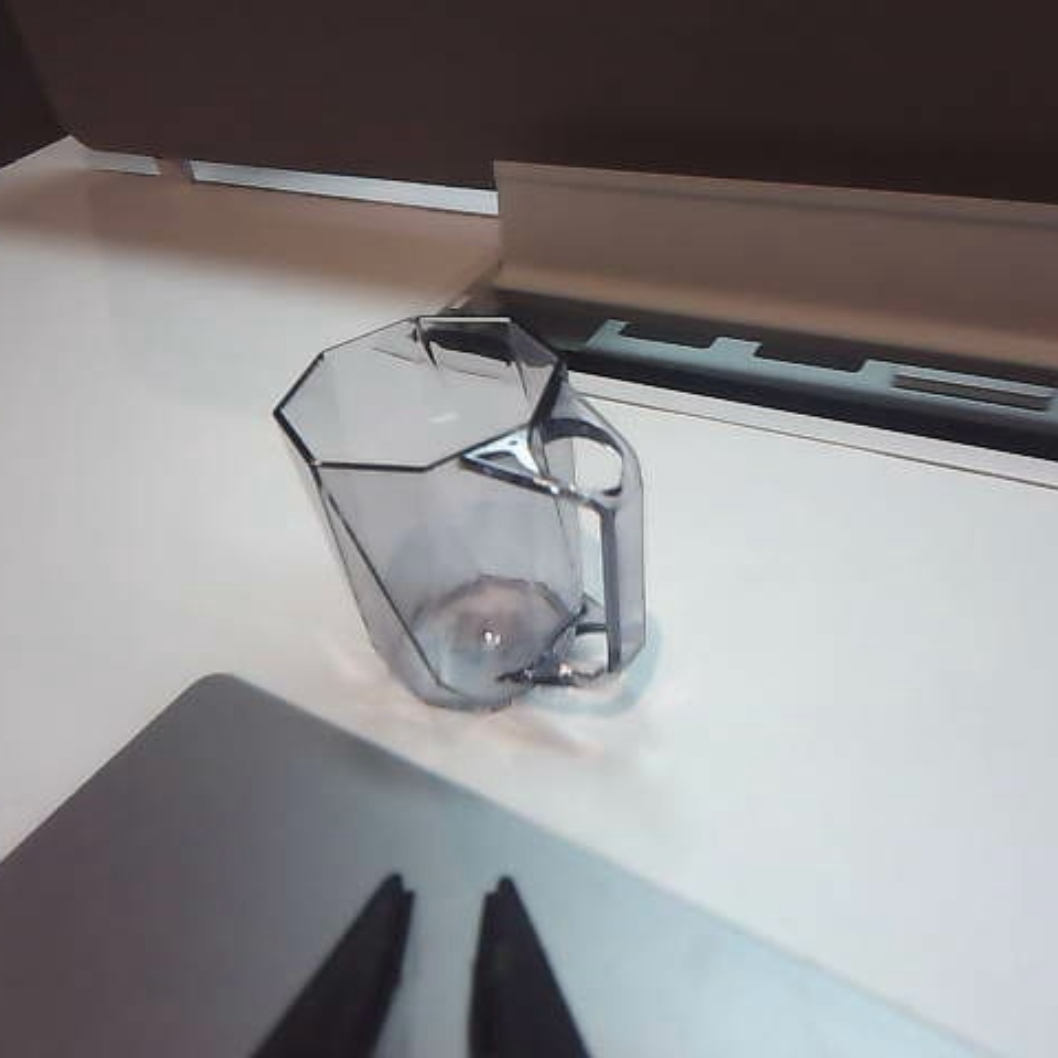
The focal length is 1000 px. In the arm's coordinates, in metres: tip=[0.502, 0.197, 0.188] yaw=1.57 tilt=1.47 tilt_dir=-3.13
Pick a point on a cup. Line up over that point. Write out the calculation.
Cup: at (468, 516)
Where the gripper would land: below the picture
Gap right in the picture ≈ -0.021 m
Gap up in the picture ≈ 0.153 m
Picture right, in the arm's axes = (cos(yaw), sin(yaw)) = (cos(1.57), sin(1.57)) = (0.001, 1.000)
Picture up, in the arm's axes = (-sin(yaw), cos(yaw)) = (-1.000, 0.001)
Move = gap right × picture right + gap up × picture up = -0.021 × (0.001, 1.000) + 0.153 × (-1.000, 0.001) = (-0.153, -0.021) m
Goal = tip + move = (0.502, 0.197) + (-0.153, -0.021) = (0.349, 0.176) m
Length of the move = √((-0.153)² + (-0.021)²) = 0.154 m
Lined up before moving (within 0.02 m)? 0.154 ≥ 0.02, so no
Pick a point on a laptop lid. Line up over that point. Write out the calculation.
Laptop lid: at (272, 880)
Where the gripper would land: below the picture
Gap right in the picture ≈ -0.078 m
Gap up in the picture ≈ 0.095 m
Picture right, in the arm's axes = (cos(yaw), sin(yaw)) = (cos(1.57), sin(1.57)) = (0.001, 1.000)
Picture up, in the arm's axes = (-sin(yaw), cos(yaw)) = (-1.000, 0.001)
Move = gap right × picture right + gap up × picture up = -0.078 × (0.001, 1.000) + 0.095 × (-1.000, 0.001) = (-0.095, -0.078) m
Goal = tip + move = (0.502, 0.197) + (-0.095, -0.078) = (0.407, 0.119) m
Length of the move = √((-0.095)² + (-0.078)²) = 0.123 m
Lined up before moving (within 0.02 m)? 0.123 ≥ 0.02, so no
